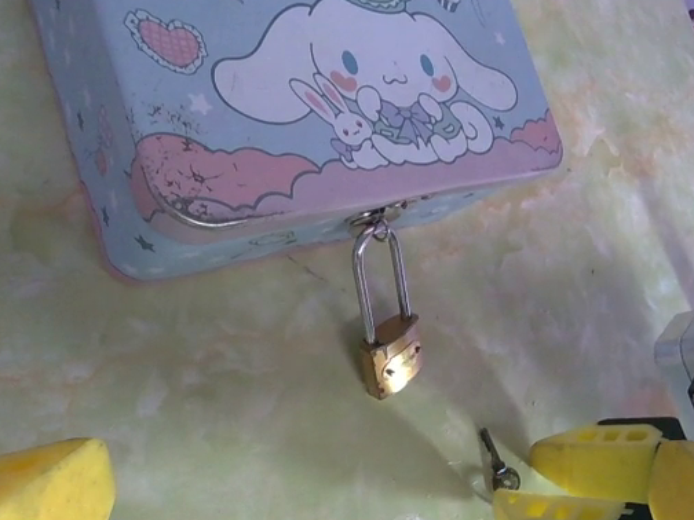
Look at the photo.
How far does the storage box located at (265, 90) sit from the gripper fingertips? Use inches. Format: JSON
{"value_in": 3.9}
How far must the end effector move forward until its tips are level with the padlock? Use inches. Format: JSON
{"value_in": 4.1}
